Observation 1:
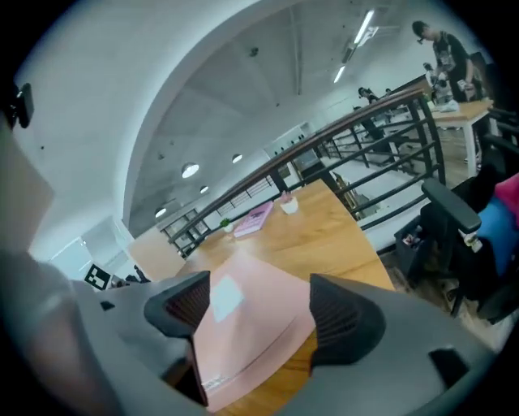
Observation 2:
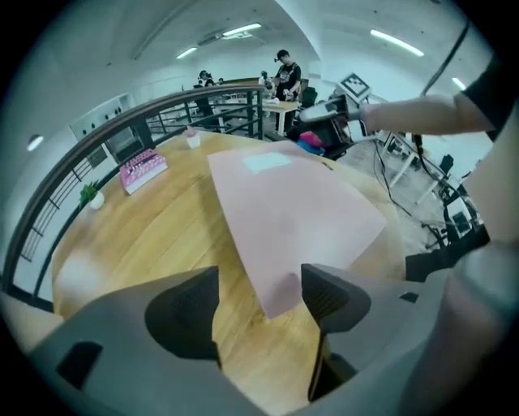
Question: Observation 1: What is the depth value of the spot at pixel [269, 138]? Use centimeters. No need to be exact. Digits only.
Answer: 580

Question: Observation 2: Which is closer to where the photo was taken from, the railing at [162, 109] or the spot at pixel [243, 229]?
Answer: spot at pixel [243, 229]

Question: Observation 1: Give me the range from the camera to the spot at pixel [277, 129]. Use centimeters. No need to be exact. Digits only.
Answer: 541

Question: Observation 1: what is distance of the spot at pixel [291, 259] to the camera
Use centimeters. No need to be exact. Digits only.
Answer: 26

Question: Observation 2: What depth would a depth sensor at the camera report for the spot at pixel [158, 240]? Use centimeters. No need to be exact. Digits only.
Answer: 19

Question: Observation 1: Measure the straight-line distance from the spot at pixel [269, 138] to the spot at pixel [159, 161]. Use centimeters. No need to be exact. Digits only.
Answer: 512

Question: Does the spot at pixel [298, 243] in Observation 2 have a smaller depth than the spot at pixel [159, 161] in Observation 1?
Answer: yes

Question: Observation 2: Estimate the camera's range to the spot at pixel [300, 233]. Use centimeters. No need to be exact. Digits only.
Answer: 14

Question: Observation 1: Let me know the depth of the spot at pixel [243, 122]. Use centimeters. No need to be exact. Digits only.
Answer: 472

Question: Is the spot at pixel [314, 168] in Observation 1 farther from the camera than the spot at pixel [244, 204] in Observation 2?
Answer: yes

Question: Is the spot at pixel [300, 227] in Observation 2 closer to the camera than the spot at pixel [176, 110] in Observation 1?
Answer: yes

